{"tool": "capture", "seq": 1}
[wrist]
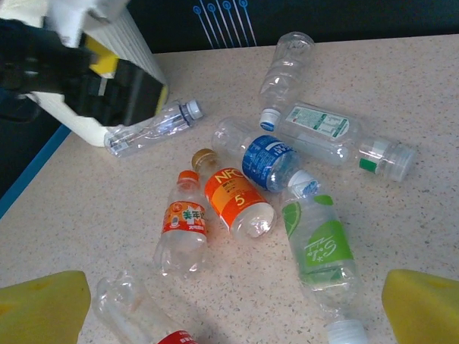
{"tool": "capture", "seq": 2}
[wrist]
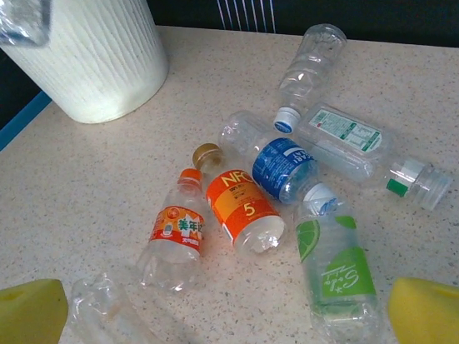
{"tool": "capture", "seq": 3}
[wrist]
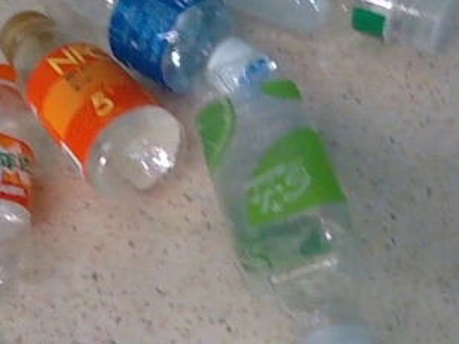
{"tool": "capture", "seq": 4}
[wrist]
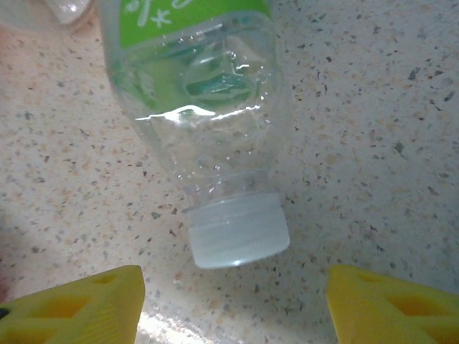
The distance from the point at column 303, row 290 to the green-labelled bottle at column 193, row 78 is 3.6 inches.
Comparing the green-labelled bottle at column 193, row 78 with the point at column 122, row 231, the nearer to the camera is the green-labelled bottle at column 193, row 78.
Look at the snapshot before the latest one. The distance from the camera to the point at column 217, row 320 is 11.6 inches.
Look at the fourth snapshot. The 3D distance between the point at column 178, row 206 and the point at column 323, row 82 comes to 3.4 inches.
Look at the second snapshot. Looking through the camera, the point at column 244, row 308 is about 13.0 inches away.
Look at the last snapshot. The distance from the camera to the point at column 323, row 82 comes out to 4.8 inches.
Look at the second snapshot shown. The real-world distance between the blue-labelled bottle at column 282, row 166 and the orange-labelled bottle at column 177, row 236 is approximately 5.2 inches.
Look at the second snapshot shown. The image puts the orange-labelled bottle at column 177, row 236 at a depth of 13.2 inches.
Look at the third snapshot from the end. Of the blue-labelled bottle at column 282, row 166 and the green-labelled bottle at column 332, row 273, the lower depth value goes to the green-labelled bottle.
